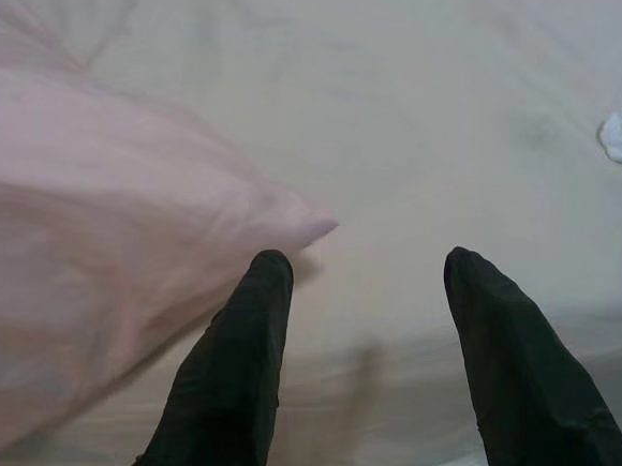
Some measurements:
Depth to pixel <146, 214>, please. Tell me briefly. It's roughly 17.7 cm from the lens.
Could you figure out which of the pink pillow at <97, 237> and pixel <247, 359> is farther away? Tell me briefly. The pink pillow at <97, 237>, it's more distant.
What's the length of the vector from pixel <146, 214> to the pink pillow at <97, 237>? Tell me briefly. They're about 2.1 cm apart.
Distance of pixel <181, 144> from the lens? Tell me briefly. About 19.1 cm from the camera.
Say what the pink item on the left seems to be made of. It seems to be made of soft fabric.
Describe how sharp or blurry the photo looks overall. The photo is soft and somewhat blurry, with little fine detail.
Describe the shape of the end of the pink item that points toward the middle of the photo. A tapered, pointed corner
